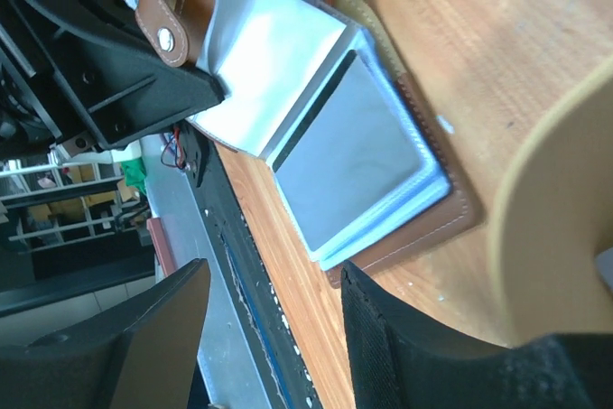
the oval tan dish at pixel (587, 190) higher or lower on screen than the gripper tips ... higher
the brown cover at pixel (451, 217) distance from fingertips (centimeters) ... 6.8
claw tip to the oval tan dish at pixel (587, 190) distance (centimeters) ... 10.2
